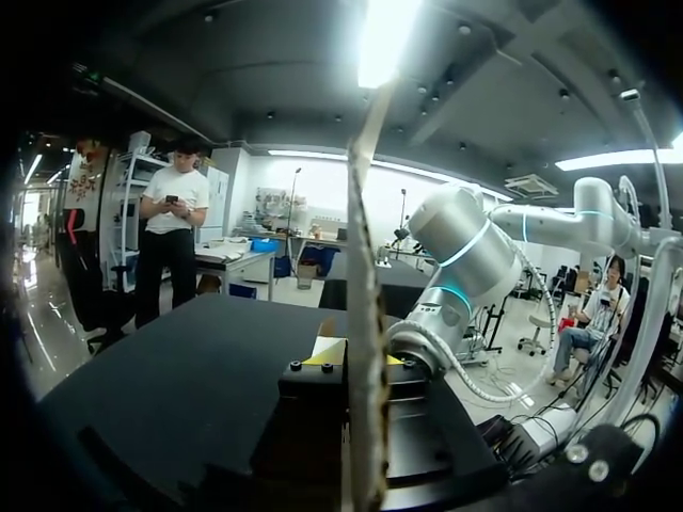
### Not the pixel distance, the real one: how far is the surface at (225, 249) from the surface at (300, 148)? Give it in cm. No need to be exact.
About 353 cm.

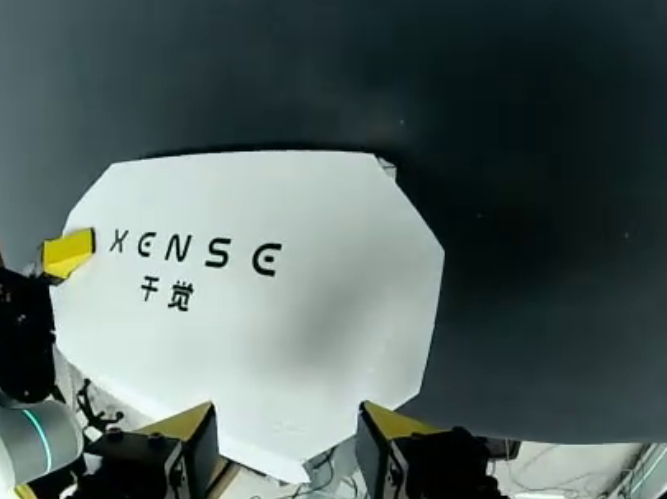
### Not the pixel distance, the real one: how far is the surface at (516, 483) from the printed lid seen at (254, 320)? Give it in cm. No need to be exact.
About 162 cm.

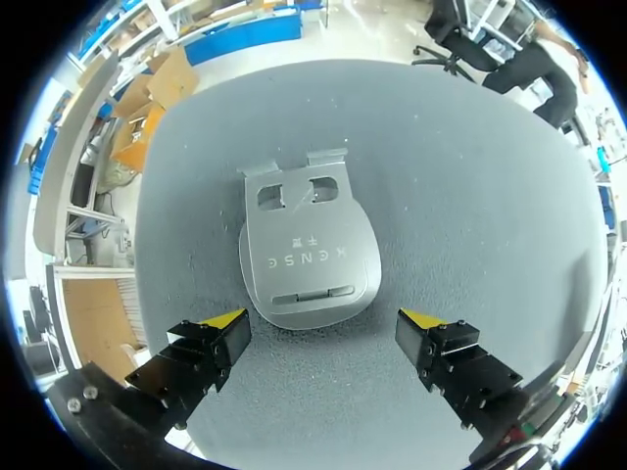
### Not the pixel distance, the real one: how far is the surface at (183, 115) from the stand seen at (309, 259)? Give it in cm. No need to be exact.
About 19 cm.

